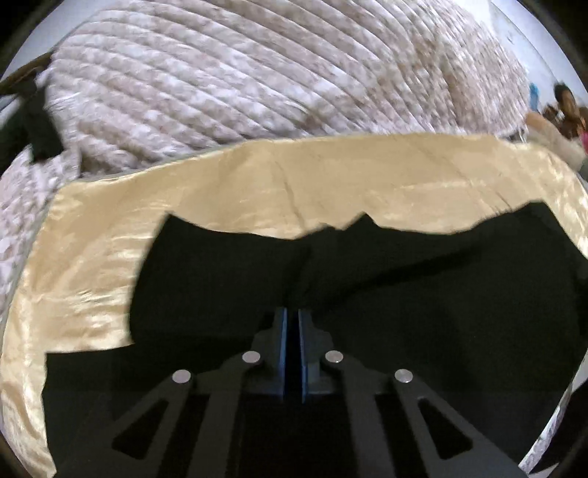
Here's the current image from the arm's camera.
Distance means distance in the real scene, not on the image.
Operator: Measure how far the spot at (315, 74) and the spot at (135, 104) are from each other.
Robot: About 30.9 centimetres, straight-line.
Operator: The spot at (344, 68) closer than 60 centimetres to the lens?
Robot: yes
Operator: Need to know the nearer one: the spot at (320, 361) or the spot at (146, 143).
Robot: The spot at (320, 361), it seems.
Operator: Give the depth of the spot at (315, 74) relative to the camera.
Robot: Depth: 29.0 centimetres.
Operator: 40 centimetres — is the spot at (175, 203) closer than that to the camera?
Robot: yes
